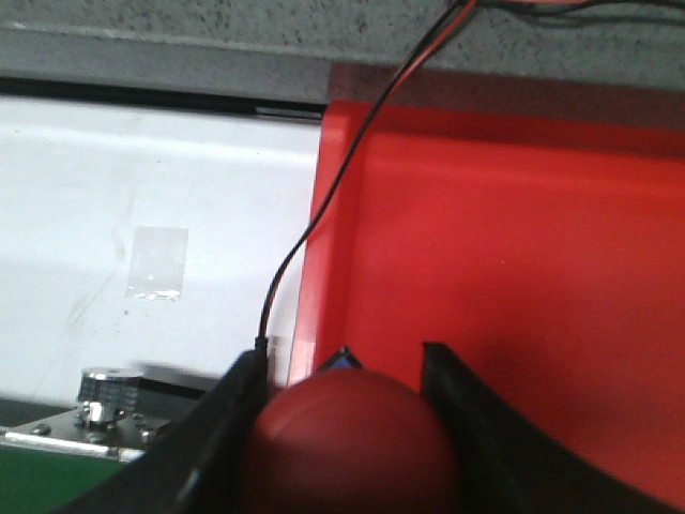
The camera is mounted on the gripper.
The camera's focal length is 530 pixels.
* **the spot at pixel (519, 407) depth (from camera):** 0.27 m
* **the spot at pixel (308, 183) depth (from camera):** 0.30 m
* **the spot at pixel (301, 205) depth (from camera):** 0.30 m
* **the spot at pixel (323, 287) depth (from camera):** 0.26 m
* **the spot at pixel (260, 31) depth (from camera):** 0.22 m
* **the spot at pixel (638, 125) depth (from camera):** 0.24 m
